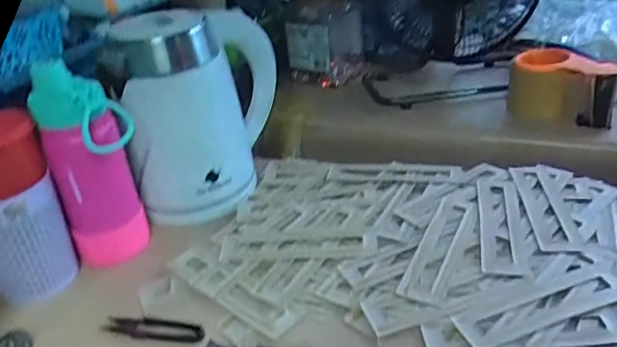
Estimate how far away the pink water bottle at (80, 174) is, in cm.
55.0
